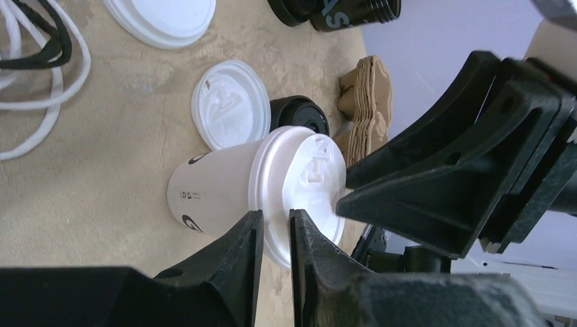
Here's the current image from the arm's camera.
If a waterline drawn on the image rose steadily from its bottom edge, which of the white-lidded paper cup at column 273, row 175 or the brown cup carrier would it reach first?
=> The white-lidded paper cup.
Seen from the wrist camera, if a straight sideways move brings the gripper against the brown cup carrier, which side of the brown cup carrier, left or right, gets touched?
=> Left.
Which side of the white-lidded paper cup at column 273, row 175 would I tap, right or left as seen in the image, to move it farther from the brown cup carrier?
=> Right.
In a depth map from this camera where larger values mean farther, would the white lid at column 229, row 105 have a smaller value than the white-lidded paper cup at column 273, row 175?
=> No.
If the camera fired its flash, would the black lid at column 295, row 112 catch less of that light than the white-lidded paper cup at column 273, row 175?
=> Yes.
Under the rule 'ignore the brown cup carrier unless it is the nearer of it and the white lid at column 229, row 105 to the lens', is the brown cup carrier ignored?
=> Yes.
